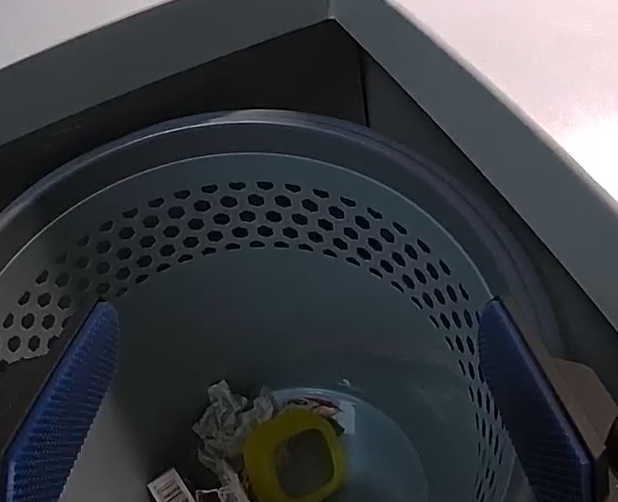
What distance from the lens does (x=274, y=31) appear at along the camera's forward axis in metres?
0.259

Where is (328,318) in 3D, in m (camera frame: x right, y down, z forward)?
(0.012, 0.042, 0.363)

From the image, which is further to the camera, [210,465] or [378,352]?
[210,465]

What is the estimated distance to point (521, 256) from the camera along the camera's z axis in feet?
0.665

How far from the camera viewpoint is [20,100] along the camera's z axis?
0.759 ft

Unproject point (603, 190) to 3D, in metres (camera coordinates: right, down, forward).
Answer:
(0.074, -0.013, 0.134)

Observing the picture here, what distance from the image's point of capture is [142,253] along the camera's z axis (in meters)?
0.318

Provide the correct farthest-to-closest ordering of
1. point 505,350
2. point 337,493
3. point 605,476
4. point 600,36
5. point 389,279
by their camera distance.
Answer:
1. point 337,493
2. point 389,279
3. point 600,36
4. point 505,350
5. point 605,476

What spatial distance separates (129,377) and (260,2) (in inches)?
9.82

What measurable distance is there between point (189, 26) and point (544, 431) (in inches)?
8.62

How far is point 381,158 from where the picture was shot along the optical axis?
0.800 feet

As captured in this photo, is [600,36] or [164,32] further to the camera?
[164,32]

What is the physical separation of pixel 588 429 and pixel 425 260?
188 mm

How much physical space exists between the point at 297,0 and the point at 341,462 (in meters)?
0.305

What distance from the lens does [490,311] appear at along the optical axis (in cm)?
11.1

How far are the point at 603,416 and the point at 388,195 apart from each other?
181 mm

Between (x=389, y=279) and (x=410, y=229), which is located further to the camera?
(x=389, y=279)

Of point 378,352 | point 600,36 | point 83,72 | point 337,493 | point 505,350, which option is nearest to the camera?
point 505,350

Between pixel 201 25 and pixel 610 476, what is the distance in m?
0.233

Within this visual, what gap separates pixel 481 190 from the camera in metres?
0.228

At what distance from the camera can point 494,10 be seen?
188 mm

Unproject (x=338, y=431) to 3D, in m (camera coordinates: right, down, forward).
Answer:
(0.022, 0.134, 0.418)

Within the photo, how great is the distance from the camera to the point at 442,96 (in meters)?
0.195
